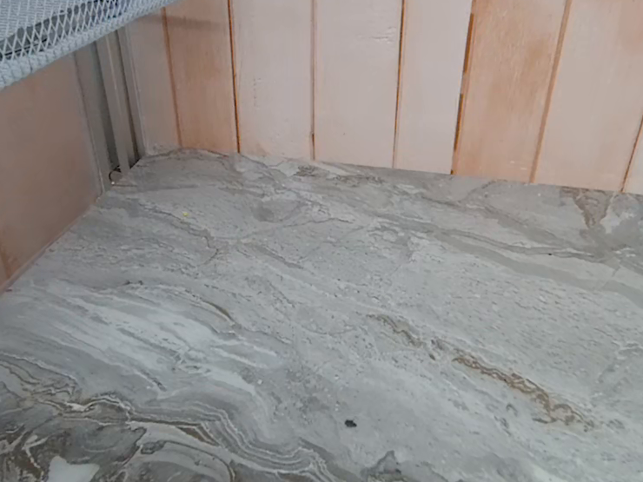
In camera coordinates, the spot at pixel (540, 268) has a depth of 36.3 centimetres.
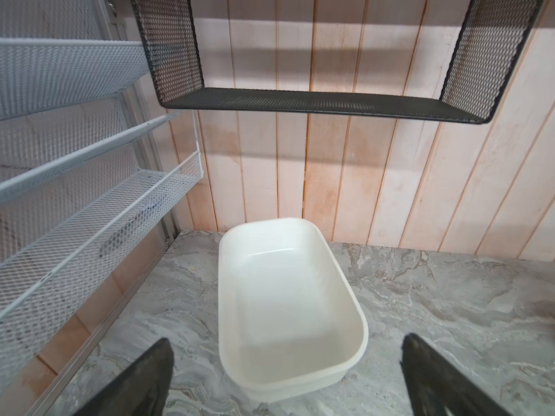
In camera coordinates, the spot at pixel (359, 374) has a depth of 27.4 centimetres.
